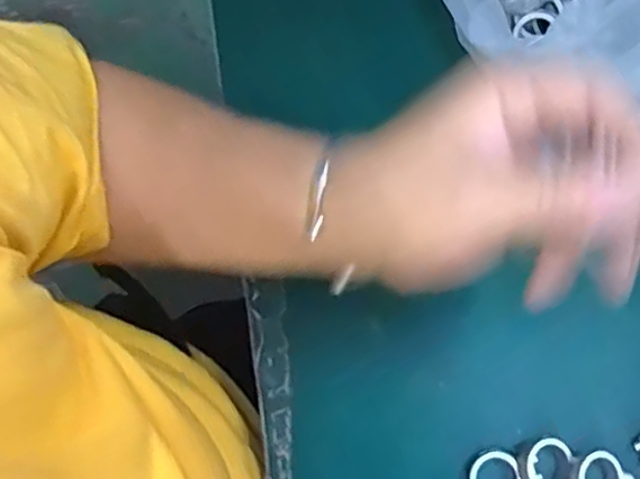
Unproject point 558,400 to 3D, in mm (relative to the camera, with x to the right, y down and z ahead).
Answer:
(121, 80, 322)

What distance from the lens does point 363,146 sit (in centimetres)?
24.0

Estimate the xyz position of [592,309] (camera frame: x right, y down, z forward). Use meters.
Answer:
(0.142, 0.036, 0.326)

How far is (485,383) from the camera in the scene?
13.14 inches

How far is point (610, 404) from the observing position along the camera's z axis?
31.6 cm

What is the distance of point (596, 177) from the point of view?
19.0 centimetres

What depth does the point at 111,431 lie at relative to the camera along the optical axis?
0.23 meters

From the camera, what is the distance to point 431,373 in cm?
34.3

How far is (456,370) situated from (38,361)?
0.660ft

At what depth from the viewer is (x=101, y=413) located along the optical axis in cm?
22.4

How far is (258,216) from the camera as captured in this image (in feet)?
0.89

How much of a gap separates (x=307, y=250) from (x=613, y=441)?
18.3 centimetres

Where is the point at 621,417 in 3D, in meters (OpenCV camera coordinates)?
(0.150, 0.088, 0.313)

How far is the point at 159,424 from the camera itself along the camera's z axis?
0.25 metres
